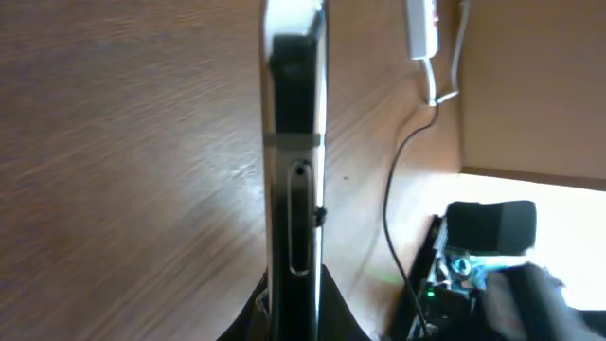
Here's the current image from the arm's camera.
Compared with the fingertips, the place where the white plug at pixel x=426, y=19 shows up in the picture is higher.
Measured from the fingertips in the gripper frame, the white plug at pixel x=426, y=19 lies 6.6in right, 3.0in up and 15.5in forward.
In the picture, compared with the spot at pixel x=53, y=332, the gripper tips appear higher.
